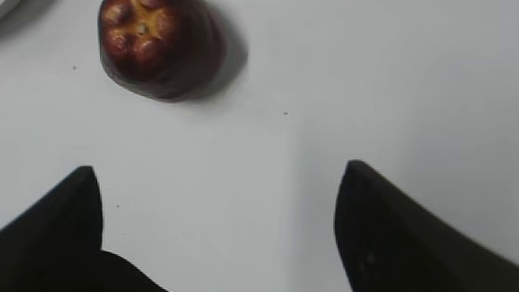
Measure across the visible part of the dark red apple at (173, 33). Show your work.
Physical span ≈ 6.8 cm
Endpoints: (104, 65), (211, 16)
Span in pixels = √((211 - 104)² + (65 - 16)²) = 118 px
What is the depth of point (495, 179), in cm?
27.4
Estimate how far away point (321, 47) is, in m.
0.293
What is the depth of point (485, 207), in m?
0.276
